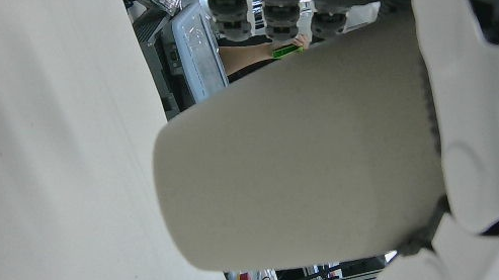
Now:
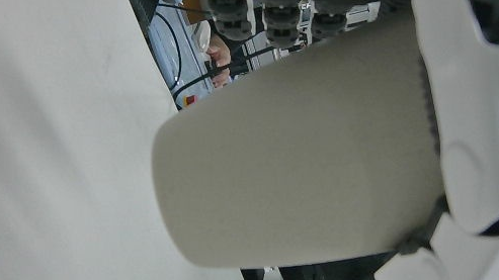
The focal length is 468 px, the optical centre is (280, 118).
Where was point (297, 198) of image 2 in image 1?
moved
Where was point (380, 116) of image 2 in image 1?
moved
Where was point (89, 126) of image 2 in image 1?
out of view
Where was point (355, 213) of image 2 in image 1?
moved
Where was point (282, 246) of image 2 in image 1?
moved
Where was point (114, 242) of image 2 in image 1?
out of view
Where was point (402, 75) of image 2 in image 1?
moved
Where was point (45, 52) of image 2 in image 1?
out of view
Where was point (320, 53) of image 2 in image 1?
on the gripper
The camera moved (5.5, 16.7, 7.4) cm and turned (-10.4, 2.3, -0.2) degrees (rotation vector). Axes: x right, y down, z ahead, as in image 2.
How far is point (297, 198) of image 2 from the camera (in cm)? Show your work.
In image 1: it moved, so can't triangulate
Estimated depth ~ 11.2 cm
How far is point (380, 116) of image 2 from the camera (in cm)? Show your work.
In image 1: it moved, so can't triangulate
Estimated depth ~ 10.5 cm
